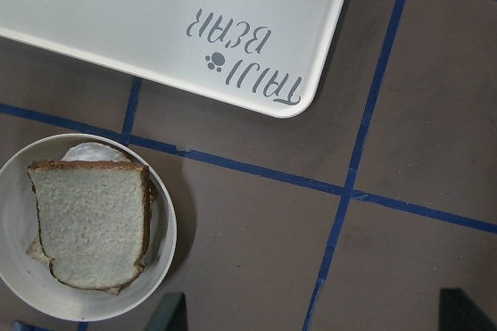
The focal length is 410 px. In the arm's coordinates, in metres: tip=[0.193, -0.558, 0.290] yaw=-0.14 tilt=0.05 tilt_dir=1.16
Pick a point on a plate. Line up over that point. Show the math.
Plate: at (28, 278)
Where the gripper would land: (288, 191)
Error right in the picture ≈ -0.283 m
Error up in the picture ≈ -0.090 m
Picture right, in the arm's axes = (cos(yaw), sin(yaw)) = (cos(-0.14), sin(-0.14)) = (0.990, -0.140)
Picture up, in the arm's axes = (-sin(yaw), cos(yaw)) = (0.140, 0.990)
Move = error right · picture right + error up · picture up = -0.283 · (0.990, -0.140) + (-0.090) · (0.140, 0.990) = (-0.293, -0.049) m
Goal = tip + move = (0.193, -0.558) + (-0.293, -0.049) = (-0.100, -0.607) m
Length of the move = √((-0.293)² + (-0.049)²) = 0.297 m
Lined up to begin with (within 0.02 m)? 0.297 ≥ 0.02, so no
